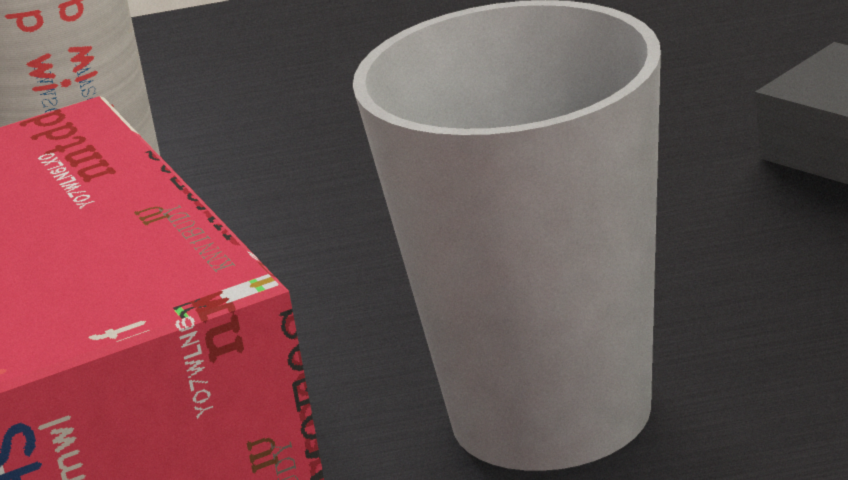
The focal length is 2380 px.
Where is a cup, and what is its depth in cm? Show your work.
Position in the image: (526, 218)
Endpoints: (395, 231), (655, 238)
Apparent span = sqrt((655 - 395)^2 + (238 - 231)^2) = 260 px
Physical span ≈ 6.3 cm
Depth = focal length * physical span / apparent span = 2380 * 6.3 / 260 = 57.7 cm
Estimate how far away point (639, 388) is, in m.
0.59
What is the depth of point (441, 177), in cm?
54.2
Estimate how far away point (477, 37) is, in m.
0.59
